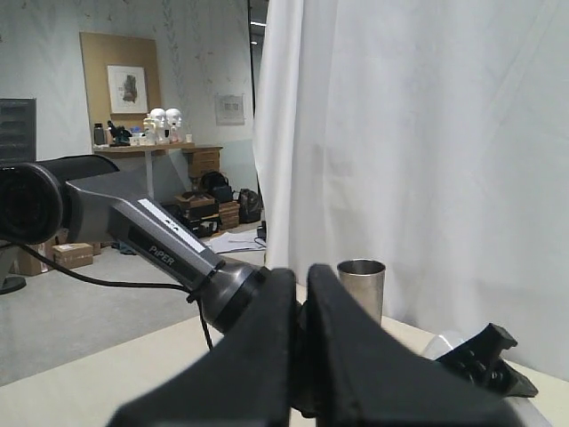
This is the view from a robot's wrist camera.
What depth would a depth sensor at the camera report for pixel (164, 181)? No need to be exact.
449 cm
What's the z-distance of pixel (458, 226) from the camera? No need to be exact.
76 cm
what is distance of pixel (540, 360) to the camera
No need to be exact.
71 cm
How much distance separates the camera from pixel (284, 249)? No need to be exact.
108 cm
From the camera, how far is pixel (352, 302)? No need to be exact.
9 cm
